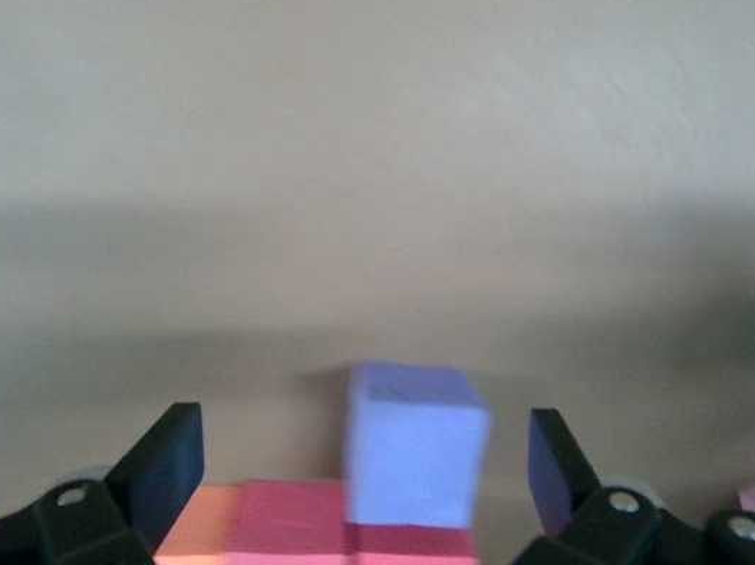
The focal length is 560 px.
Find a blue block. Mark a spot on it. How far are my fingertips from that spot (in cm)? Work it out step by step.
Where the fingertips would meet: at (367, 437), depth ≈ 16.4 cm
Blue block: at (418, 425), depth ≈ 25.3 cm
Forward = object depth − fingertip depth = 25.3 − 16.4 = 8.9 cm
Right of the fingertips ≈ 1.8 cm
Down from the fingertips ≈ 2.8 cm
Distance = √(forward² + right² + down²) = √(8.9² + 1.8² + 2.8²) = 9.5 cm
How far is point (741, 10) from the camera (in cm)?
31.8
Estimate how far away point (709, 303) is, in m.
0.338
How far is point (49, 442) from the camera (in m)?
0.304
